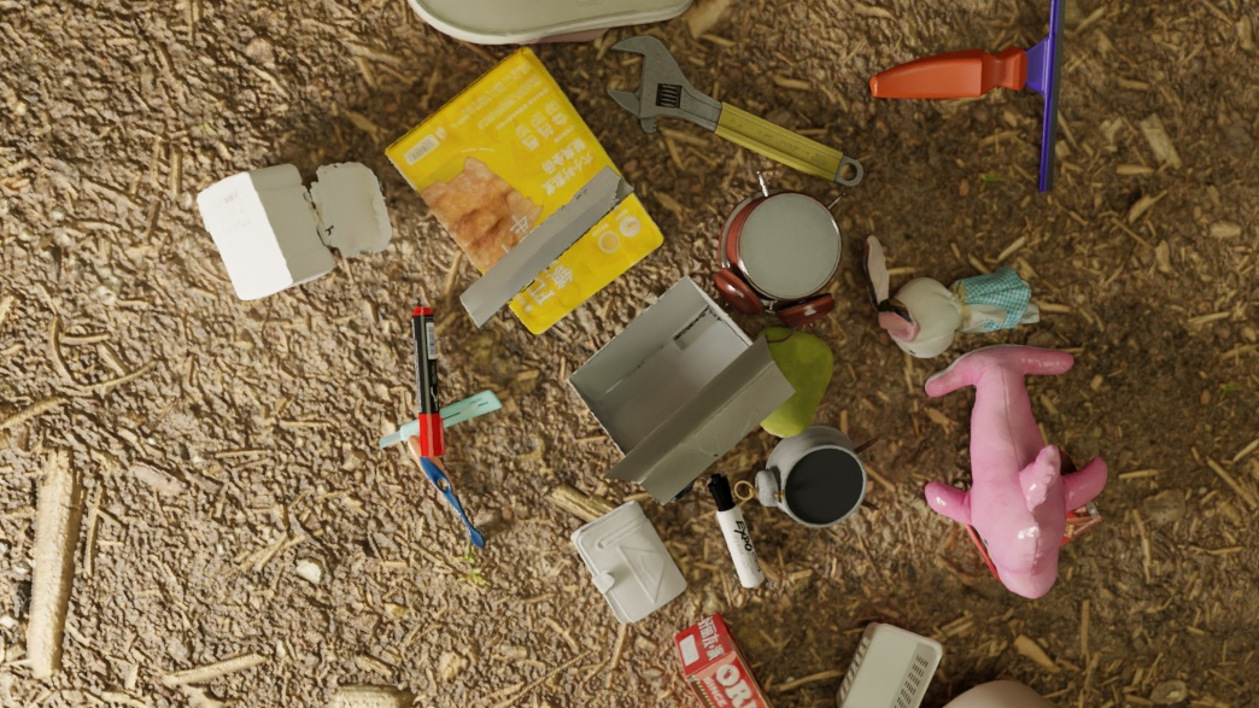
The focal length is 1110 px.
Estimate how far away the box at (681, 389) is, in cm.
94.9
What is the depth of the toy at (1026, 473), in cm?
111.8
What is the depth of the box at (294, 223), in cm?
102.8
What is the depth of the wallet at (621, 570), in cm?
114.9
